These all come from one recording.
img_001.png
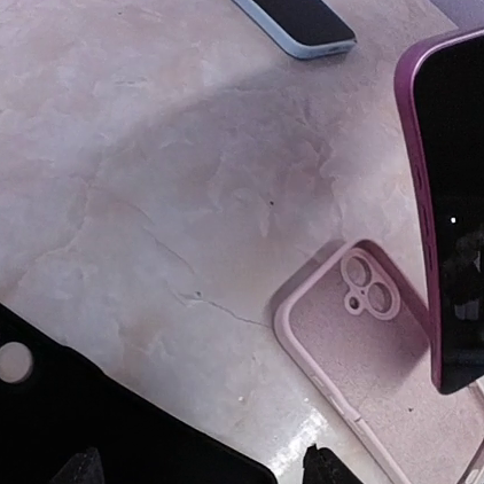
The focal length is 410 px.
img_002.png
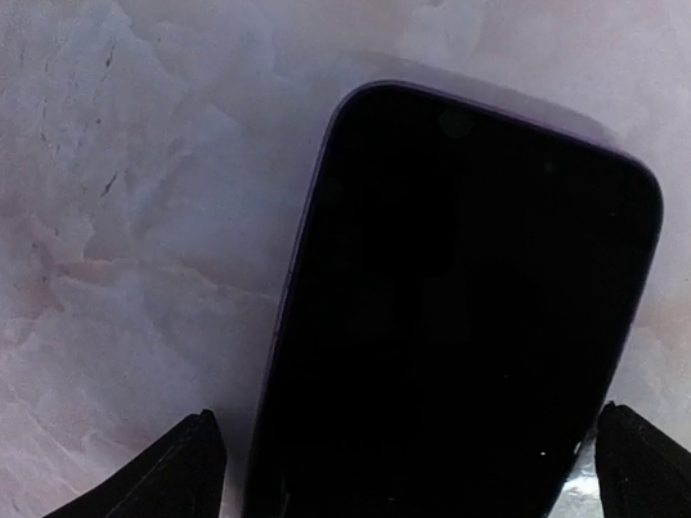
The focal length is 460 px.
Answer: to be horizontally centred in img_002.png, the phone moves left.
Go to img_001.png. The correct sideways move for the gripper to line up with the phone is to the right.
